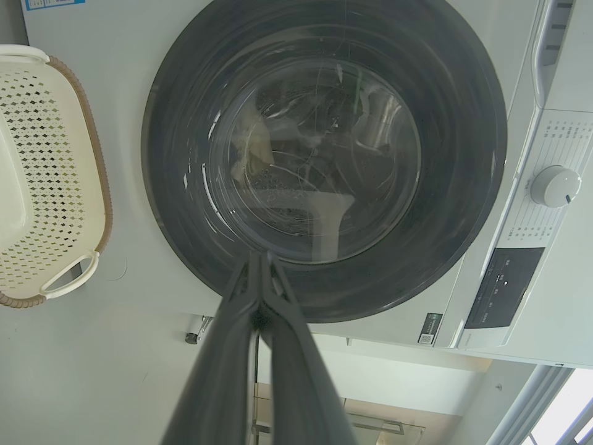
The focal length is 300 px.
Q1. So how far away from us is pixel column 225, row 270 in this picture? No need to be exact. Answer in a sentence.
A1. The distance between the camera and pixel column 225, row 270 comes out to 0.47 metres.

Q2. Which is further off, pixel column 325, row 113 or pixel column 417, row 48? Answer in a sentence.
A2. Given pixel column 325, row 113 and pixel column 417, row 48, the farther one from the lens is pixel column 325, row 113.

Q3. How long would a straight line from pixel column 417, row 48 to pixel column 98, row 102 be? No need to be exact. Answer in a sentence.
A3. The 3D distance between pixel column 417, row 48 and pixel column 98, row 102 comes to 0.43 metres.

Q4. Depth estimate for pixel column 349, row 212, please. No need to be exact. Answer in a sentence.
A4. Pixel column 349, row 212 appears at a camera distance of 0.48 metres.

Q5. What's the camera's distance to pixel column 183, row 211? No need to be exact. Answer in a sentence.
A5. The estimated depth of pixel column 183, row 211 from the camera is 0.44 metres.

Q6. So how far is pixel column 155, row 177 from pixel column 225, row 270? No need to be exact. Answer in a sentence.
A6. The segment joining pixel column 155, row 177 and pixel column 225, row 270 has a length of 0.18 metres.

Q7. How far are pixel column 183, row 211 and pixel column 349, row 212 from each other? No need to be exact. Answer in a sentence.
A7. The Euclidean distance from pixel column 183, row 211 to pixel column 349, row 212 measures 0.25 metres.

Q8. For this image, determine the depth of pixel column 155, row 177. No need to be exact. Answer in a sentence.
A8. Looking through the camera, pixel column 155, row 177 is about 0.41 metres away.

